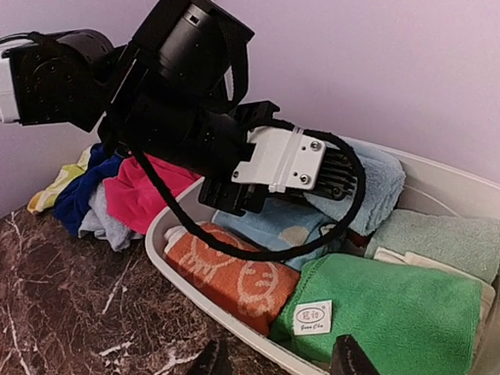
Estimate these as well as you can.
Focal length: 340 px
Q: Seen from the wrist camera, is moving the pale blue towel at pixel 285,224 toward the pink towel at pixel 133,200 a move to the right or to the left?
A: Left.
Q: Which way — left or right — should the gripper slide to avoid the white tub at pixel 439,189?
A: Left.
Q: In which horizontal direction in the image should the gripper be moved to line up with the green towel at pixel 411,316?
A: Right.
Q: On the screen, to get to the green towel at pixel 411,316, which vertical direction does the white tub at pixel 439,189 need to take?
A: Down.
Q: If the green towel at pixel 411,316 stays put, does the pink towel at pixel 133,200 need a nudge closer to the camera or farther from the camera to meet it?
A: Closer.
